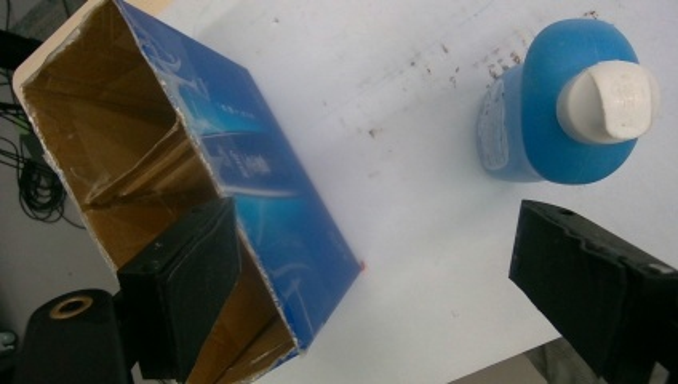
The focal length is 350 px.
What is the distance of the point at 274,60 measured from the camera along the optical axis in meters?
0.364

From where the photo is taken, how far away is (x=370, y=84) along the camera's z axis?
1.127 feet

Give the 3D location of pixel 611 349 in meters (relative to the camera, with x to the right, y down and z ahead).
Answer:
(0.052, 0.030, 0.066)

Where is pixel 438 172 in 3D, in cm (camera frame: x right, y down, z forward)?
(9.6, -2.0, 33.5)

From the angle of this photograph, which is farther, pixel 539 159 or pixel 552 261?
pixel 539 159

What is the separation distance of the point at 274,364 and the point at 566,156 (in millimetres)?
193

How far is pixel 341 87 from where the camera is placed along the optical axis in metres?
0.350

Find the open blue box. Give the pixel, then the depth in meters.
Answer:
(199, 192), 0.342 meters

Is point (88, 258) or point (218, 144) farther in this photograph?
point (88, 258)

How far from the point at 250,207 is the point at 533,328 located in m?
0.289

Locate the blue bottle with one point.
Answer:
(560, 103)

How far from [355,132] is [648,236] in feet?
0.907

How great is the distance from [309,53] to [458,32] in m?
0.145

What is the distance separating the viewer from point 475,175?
328 mm

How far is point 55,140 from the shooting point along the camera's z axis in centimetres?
24.2

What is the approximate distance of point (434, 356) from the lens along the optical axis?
35.0 centimetres

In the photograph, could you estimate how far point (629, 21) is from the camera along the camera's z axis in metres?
0.292

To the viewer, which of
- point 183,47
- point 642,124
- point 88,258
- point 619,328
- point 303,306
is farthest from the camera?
point 88,258

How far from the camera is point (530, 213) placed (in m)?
0.090
